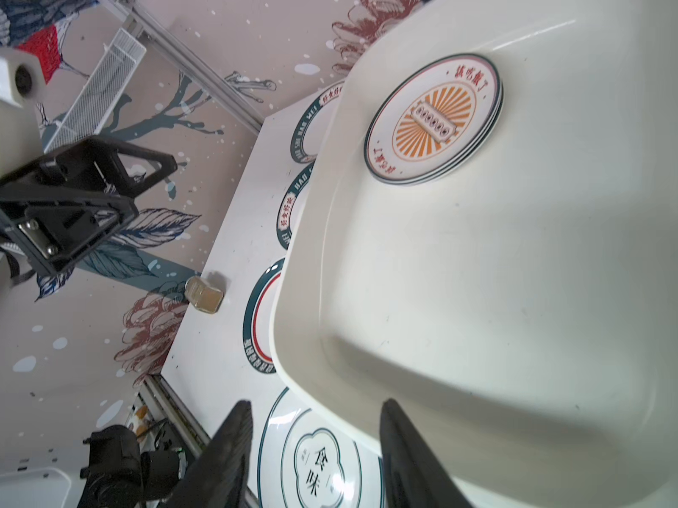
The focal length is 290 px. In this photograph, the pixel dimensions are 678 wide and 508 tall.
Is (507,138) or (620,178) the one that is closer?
(620,178)

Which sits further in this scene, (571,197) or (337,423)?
(571,197)

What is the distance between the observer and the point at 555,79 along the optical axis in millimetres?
326

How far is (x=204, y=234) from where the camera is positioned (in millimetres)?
781

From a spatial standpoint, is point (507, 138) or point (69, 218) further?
point (507, 138)

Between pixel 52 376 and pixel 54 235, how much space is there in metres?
0.60

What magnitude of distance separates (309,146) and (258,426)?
1.577 ft

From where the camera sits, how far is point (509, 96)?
13.89 inches

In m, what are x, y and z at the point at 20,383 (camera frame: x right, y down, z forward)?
(-0.648, 0.245, 0.525)

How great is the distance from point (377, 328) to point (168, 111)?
731 mm

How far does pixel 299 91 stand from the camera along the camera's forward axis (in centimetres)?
71.6

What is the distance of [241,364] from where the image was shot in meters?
0.48

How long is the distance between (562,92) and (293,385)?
0.39 metres

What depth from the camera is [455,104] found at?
0.38 meters

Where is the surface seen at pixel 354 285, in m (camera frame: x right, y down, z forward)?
(0.019, 0.039, 0.389)

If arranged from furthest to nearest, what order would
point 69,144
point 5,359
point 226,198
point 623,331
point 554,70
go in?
point 226,198 → point 5,359 → point 554,70 → point 69,144 → point 623,331

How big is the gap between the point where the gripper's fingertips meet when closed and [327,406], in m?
0.17

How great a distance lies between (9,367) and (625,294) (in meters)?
0.93

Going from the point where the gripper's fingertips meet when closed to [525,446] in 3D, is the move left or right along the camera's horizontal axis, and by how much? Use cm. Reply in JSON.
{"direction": "right", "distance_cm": 14.9}

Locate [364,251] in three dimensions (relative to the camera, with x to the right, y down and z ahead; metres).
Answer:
(0.033, -0.003, 0.401)

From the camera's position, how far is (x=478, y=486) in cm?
17.6

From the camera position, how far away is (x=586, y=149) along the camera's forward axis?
0.28 m

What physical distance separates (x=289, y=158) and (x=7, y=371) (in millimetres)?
701

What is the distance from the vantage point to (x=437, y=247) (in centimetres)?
33.7

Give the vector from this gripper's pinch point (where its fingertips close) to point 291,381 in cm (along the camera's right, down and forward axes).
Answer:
(-4.0, 6.8, 18.5)

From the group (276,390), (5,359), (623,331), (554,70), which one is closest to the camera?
(623,331)

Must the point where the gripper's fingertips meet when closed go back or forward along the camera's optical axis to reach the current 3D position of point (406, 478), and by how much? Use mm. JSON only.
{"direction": "back", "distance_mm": 23}
